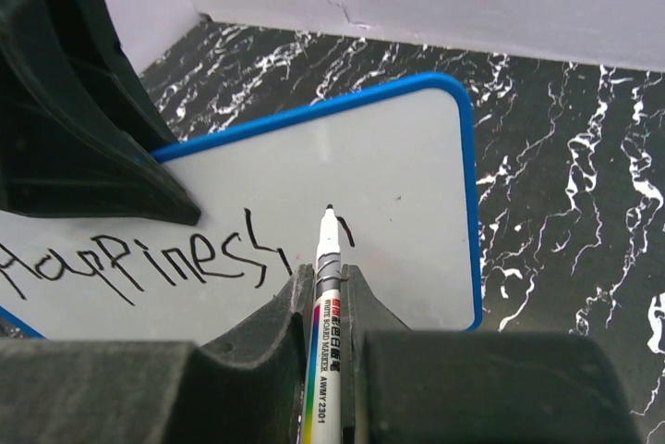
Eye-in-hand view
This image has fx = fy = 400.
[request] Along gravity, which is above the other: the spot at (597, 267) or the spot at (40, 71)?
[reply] the spot at (40, 71)
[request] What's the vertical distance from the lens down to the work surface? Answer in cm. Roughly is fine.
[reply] 33 cm
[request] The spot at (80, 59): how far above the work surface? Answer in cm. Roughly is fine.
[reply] 27 cm
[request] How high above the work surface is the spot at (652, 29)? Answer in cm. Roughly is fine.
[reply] 4 cm
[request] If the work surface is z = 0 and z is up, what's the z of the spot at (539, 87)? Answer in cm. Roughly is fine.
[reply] 0 cm
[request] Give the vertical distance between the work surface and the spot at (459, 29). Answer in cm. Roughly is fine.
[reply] 2 cm
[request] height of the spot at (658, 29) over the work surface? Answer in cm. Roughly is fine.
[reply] 4 cm
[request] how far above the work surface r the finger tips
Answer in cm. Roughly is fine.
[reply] 20 cm
